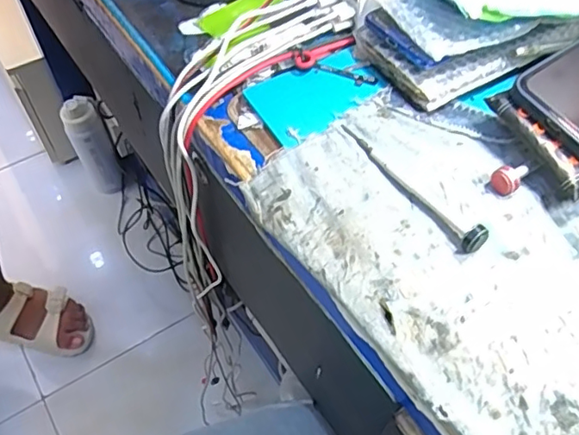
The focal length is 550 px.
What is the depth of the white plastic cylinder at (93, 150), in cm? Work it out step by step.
Edge pixels: (71, 97), (113, 193)
Physical span: about 23.9 cm
Span in the image = sqrt((113 - 71)^2 + (193 - 97)^2) = 105 px
Depth = focal length * physical span / span in the image = 550 * 23.9 / 105 = 125.2 cm
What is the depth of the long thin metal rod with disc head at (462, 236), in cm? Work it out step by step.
Edge pixels: (341, 124), (471, 253)
Physical span: about 11.7 cm
Span in the image = sqrt((471 - 341)^2 + (253 - 124)^2) = 183 px
Depth = focal length * physical span / span in the image = 550 * 11.7 / 183 = 35.2 cm
